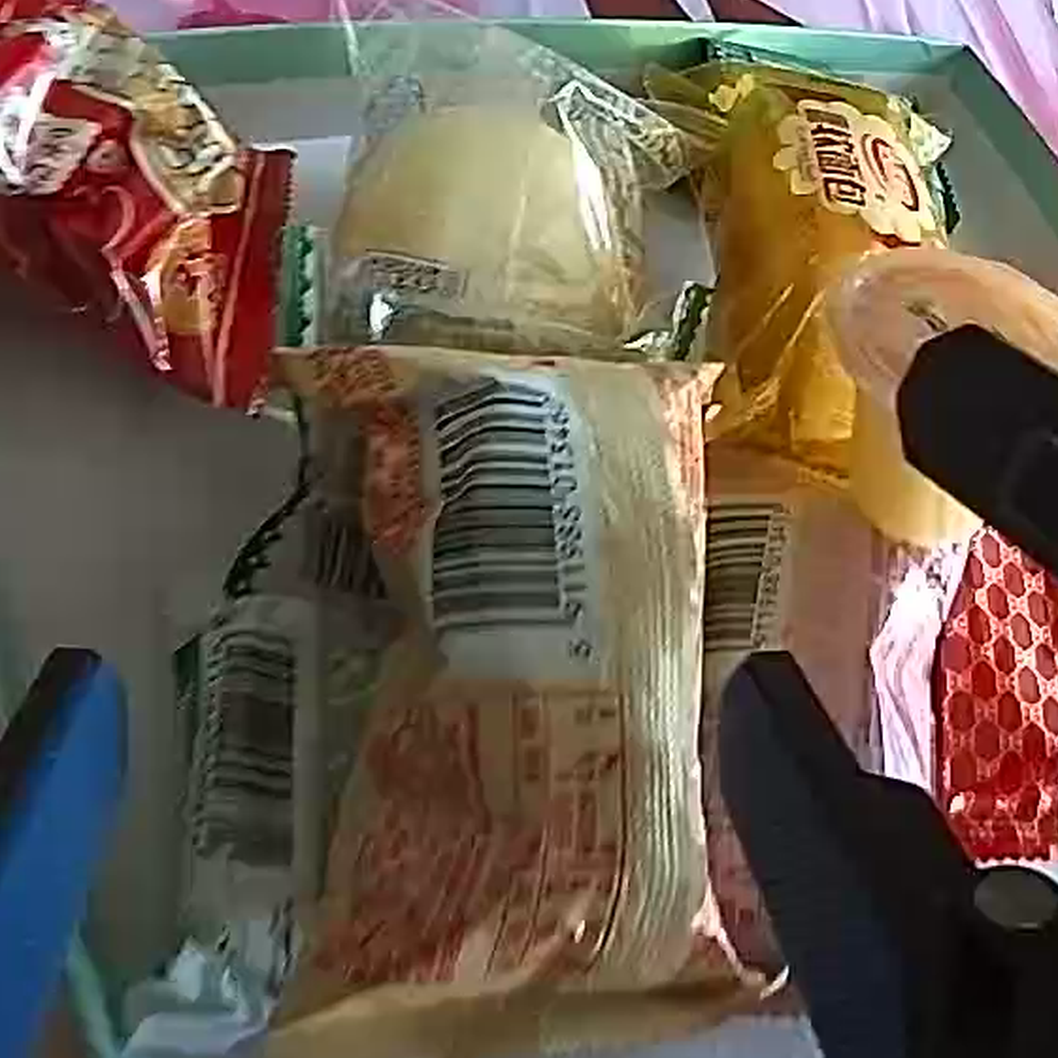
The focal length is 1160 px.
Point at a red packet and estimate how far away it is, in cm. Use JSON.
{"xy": [63, 176], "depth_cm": 17.1}
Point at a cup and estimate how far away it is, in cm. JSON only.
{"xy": [913, 451], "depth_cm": 12.8}
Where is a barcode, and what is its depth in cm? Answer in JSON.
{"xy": [508, 513], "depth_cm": 13.4}
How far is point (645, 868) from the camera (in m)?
0.116
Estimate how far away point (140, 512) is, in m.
0.192
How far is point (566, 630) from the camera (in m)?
0.126
